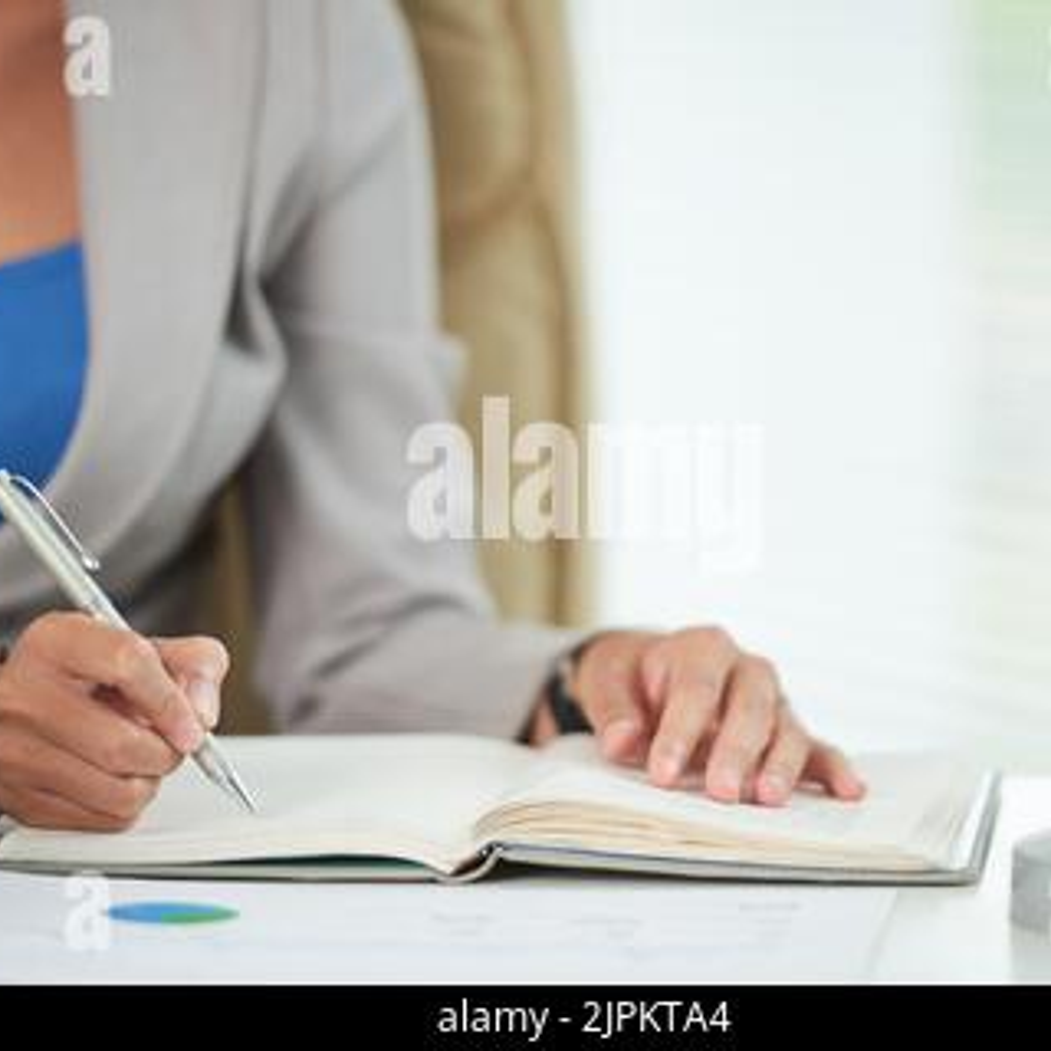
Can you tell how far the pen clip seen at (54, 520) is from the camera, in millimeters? 1417
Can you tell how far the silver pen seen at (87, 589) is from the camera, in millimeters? 1392
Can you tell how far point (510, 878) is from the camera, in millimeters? 1336
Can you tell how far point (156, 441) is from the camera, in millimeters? 1795
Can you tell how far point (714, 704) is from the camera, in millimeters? 1476
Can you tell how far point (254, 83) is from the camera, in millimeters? 1850
